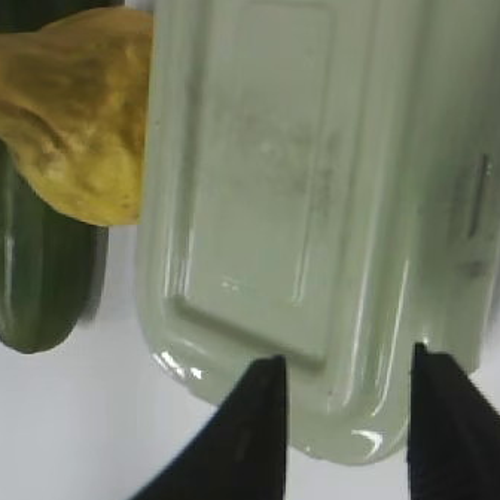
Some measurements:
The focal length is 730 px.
lateral gap to the cucumber:
11.9 cm to the left
the yellow pear up/down from approach axis (gripper frame):
2.3 cm up
the cucumber depth:
29.0 cm
the yellow pear horizontal side vs hand:
left
the yellow pear distance from lens:
22.6 cm
